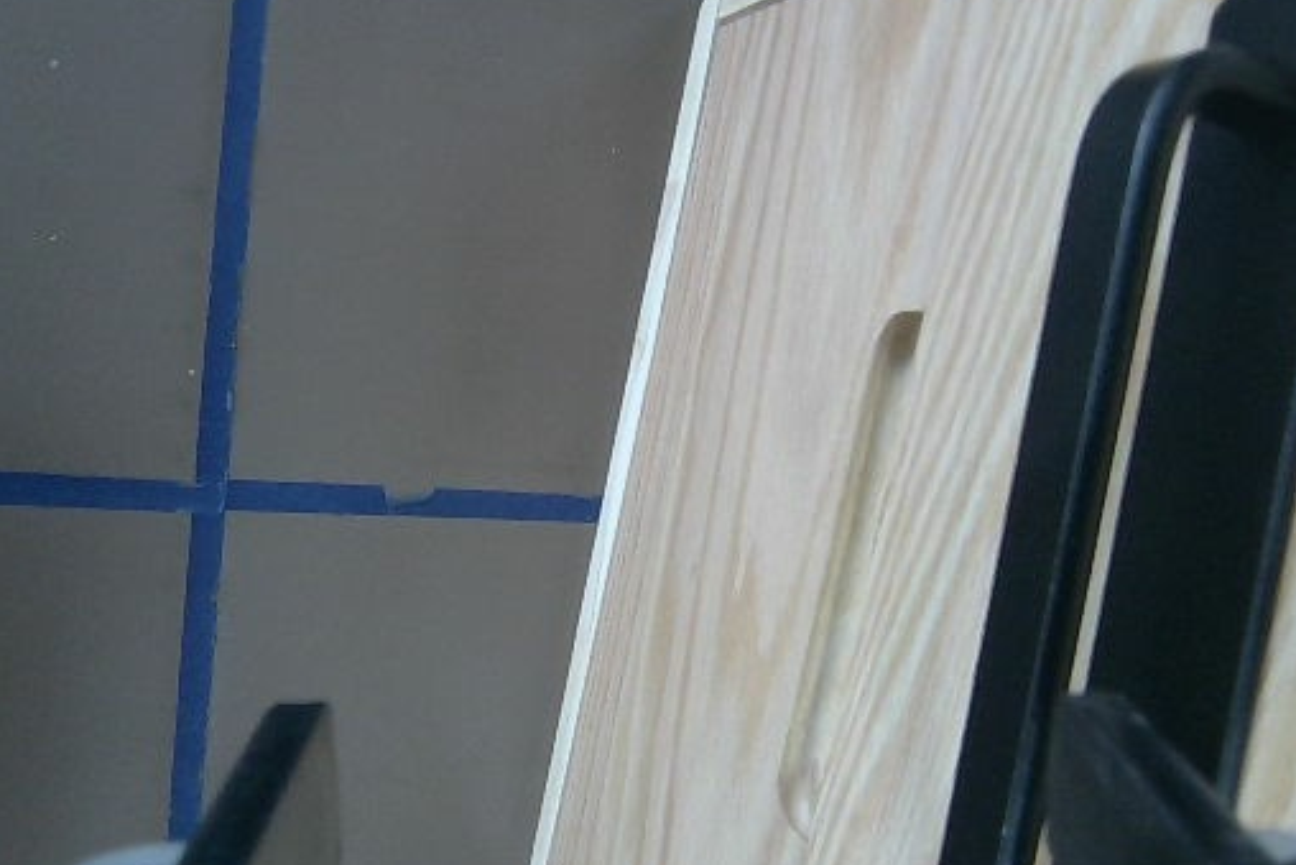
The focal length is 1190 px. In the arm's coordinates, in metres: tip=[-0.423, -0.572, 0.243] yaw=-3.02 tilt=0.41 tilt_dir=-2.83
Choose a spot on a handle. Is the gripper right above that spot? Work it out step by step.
Handle: at (1261, 93)
Where the gripper would land: (360, 480)
Error right in the picture ~ 0.090 m
Error up in the picture ~ 0.087 m
Picture right, in the arm's axes = (cos(yaw), sin(yaw)) = (cos(-3.02), sin(-3.02)) = (-0.993, -0.121)
Picture up, in the arm's axes = (-sin(yaw), cos(yaw)) = (0.121, -0.993)
Move = error right * picture right + error up * picture up = 0.090 * (-0.993, -0.121) + 0.087 * (0.121, -0.993) = (-0.079, -0.097) m
Goal = tip + move = (-0.423, -0.572) + (-0.079, -0.097) = (-0.502, -0.669) m
Length of the move = sqrt((-0.079)**2 + (-0.097)**2) = 0.125 m
Lined up (within 0.02 m)? 0.125 >= 0.02, so no
